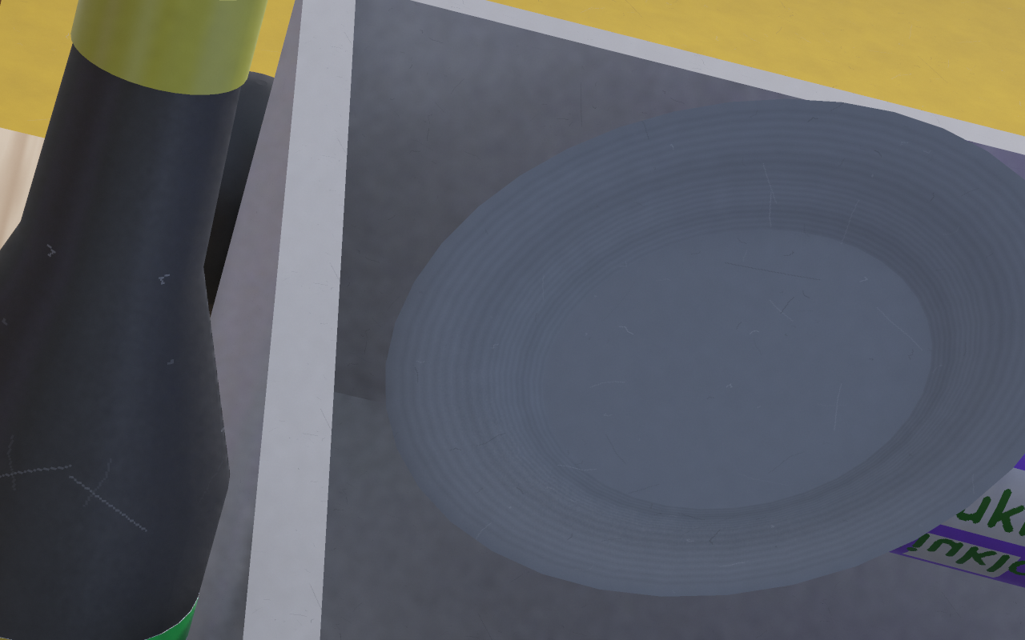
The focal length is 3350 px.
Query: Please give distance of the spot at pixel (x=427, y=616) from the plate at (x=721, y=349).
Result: 0.107 m
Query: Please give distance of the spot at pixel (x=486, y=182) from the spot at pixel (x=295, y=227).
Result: 0.168 m
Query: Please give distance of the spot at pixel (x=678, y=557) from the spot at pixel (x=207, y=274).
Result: 0.238 m
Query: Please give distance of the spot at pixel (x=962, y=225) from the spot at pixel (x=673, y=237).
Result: 0.072 m
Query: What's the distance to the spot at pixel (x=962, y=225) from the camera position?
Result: 0.790 m
